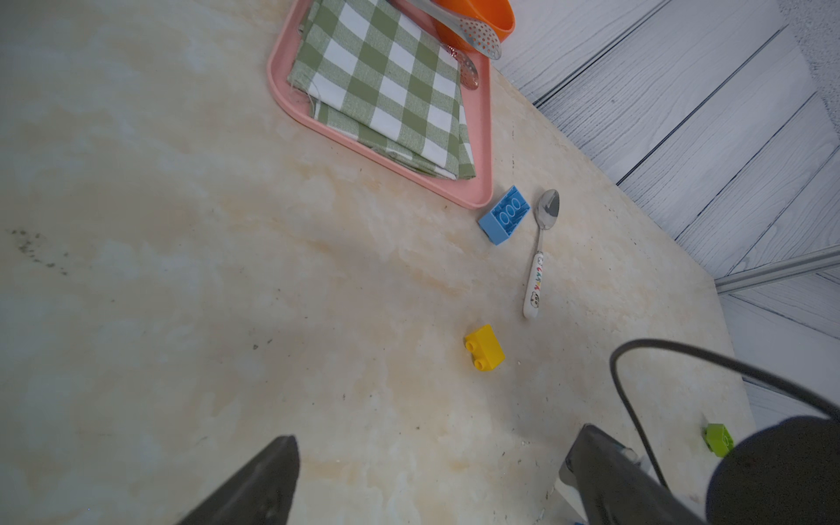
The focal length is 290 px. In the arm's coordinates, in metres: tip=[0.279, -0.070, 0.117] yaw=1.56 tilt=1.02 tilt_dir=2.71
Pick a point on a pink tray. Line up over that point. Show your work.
Pink tray: pixel (470, 194)
Where the gripper would land: (330, 432)
Gap right in the picture ≈ 0.118 m
Gap up in the picture ≈ 0.212 m
Picture right, in the arm's axes = (cos(yaw), sin(yaw)) = (cos(1.56), sin(1.56)) = (0.011, 1.000)
Picture up, in the arm's axes = (-sin(yaw), cos(yaw)) = (-1.000, 0.011)
Move = gap right · picture right + gap up · picture up = 0.118 · (0.011, 1.000) + 0.212 · (-1.000, 0.011) = (-0.211, 0.120) m
New position = tip + move = (0.279, -0.070) + (-0.211, 0.120) = (0.068, 0.050) m
Distance to move = √((-0.211)² + 0.120²) = 0.243 m
Lined up before moving (within 0.02 m)? 0.243 ≥ 0.02, so no
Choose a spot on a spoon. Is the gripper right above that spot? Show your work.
Spoon: pixel (547, 210)
Where the gripper would land: (330, 432)
Gap right in the picture ≈ 0.234 m
Gap up in the picture ≈ 0.232 m
Picture right, in the arm's axes = (cos(yaw), sin(yaw)) = (cos(1.56), sin(1.56)) = (0.011, 1.000)
Picture up, in the arm's axes = (-sin(yaw), cos(yaw)) = (-1.000, 0.011)
Move = gap right · picture right + gap up · picture up = 0.234 · (0.011, 1.000) + 0.232 · (-1.000, 0.011) = (-0.229, 0.237) m
New position = tip + move = (0.279, -0.070) + (-0.229, 0.237) = (0.050, 0.167) m
Distance to move = √((-0.229)² + 0.237²) = 0.330 m
Lined up (within 0.02 m)? 0.330 ≥ 0.02, so no
